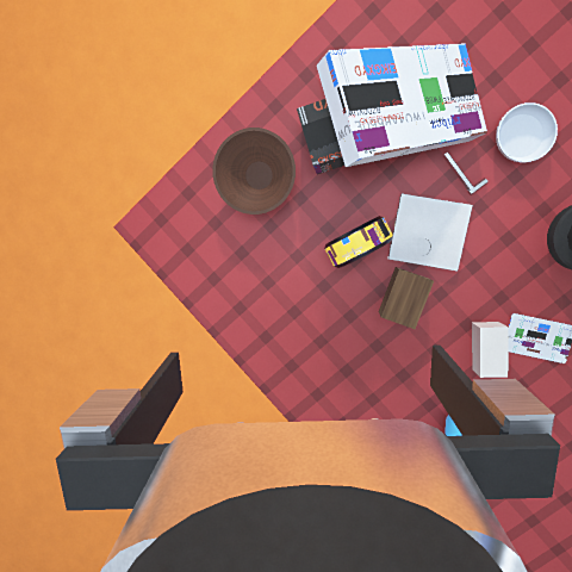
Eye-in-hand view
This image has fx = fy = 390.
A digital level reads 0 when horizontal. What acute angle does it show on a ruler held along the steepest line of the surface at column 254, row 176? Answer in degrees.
0 degrees
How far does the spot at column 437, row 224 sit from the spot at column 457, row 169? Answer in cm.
7.5 centimetres
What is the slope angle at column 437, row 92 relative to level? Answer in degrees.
33 degrees
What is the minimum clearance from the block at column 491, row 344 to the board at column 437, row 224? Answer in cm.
7.7 centimetres
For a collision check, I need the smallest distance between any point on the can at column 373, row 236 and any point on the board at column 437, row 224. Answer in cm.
1.4 centimetres
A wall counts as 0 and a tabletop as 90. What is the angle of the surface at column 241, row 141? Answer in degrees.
42 degrees
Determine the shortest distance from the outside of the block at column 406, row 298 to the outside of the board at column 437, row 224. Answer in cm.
0.9 centimetres
